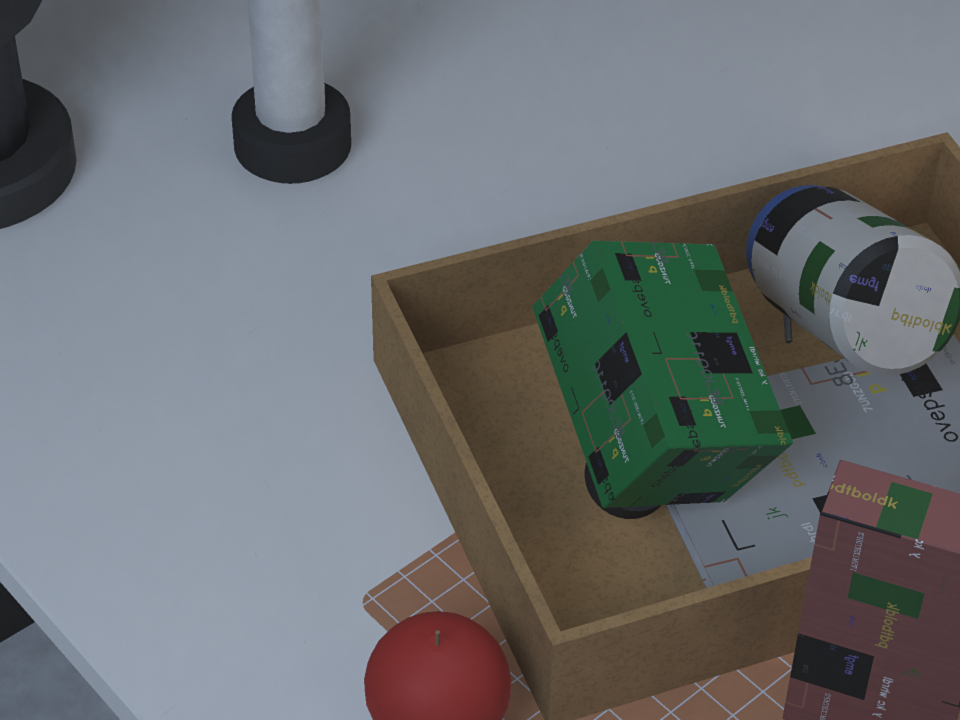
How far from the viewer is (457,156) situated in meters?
1.597

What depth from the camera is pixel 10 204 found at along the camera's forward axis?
1524 mm

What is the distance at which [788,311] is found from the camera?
1.416 m

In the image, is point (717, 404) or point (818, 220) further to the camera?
point (818, 220)

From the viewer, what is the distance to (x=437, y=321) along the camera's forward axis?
144.2cm

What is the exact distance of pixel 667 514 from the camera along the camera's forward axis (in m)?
1.366

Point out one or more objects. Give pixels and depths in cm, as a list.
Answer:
- jar (855, 278): 133.1 cm

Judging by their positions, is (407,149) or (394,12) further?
(394,12)

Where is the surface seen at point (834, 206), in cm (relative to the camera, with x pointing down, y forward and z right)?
(-9.4, 140.4, 21.8)

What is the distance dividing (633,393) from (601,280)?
0.070 meters

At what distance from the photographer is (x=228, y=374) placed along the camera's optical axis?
1.449 metres

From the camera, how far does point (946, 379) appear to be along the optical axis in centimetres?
142.8

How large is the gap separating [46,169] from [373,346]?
10.53 inches

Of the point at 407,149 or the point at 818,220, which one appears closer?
the point at 818,220

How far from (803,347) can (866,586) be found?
324 millimetres

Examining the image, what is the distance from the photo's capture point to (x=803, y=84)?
1657mm

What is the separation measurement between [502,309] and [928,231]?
0.306 m

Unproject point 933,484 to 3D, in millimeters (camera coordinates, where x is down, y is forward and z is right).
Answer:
(74, 1368, 271)
